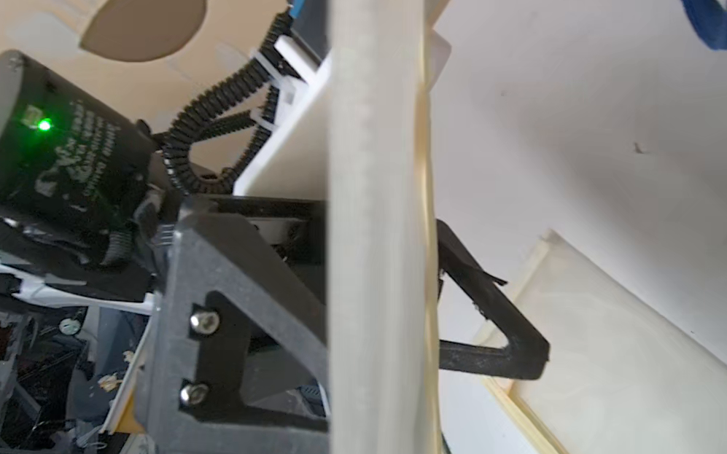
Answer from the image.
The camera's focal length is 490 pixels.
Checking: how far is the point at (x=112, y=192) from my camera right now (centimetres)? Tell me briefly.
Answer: In camera coordinates, the point at (x=112, y=192) has a depth of 21.9cm.
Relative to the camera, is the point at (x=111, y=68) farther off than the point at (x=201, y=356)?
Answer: Yep
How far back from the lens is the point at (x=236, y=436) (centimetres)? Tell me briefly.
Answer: Along the camera's viewing axis, the point at (x=236, y=436) is 14.3cm out.
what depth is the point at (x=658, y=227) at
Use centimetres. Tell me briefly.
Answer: The camera is separated from the point at (x=658, y=227) by 32.4cm.
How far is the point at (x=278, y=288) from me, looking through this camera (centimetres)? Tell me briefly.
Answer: The camera sees the point at (x=278, y=288) at a depth of 13.9cm.
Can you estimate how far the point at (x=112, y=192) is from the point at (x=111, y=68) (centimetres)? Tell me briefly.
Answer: Taking depth into account, the point at (x=111, y=68) and the point at (x=112, y=192) are 50.1cm apart.
